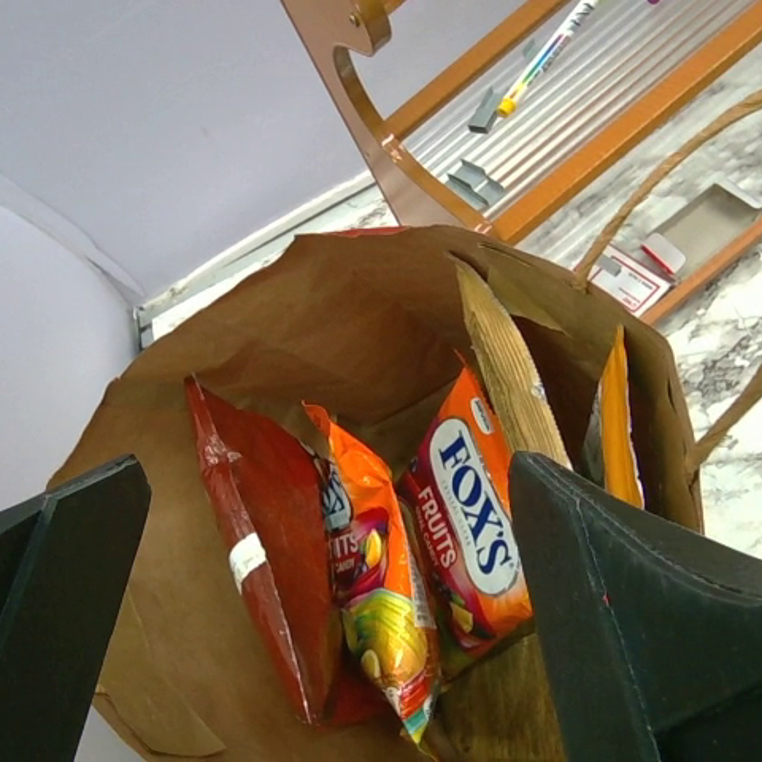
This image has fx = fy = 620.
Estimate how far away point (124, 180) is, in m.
0.581
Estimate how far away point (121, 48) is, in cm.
48.3
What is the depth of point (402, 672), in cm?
25.6
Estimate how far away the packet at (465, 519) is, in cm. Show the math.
Real span ≈ 12.5 cm
Edge pixels: (439, 409), (496, 644)
Apparent span = sqrt((496 - 439)^2 + (644 - 409)^2) = 242 px
Distance = focal length * real span / apparent span = 620 * 12.5 / 242 = 32.0 cm
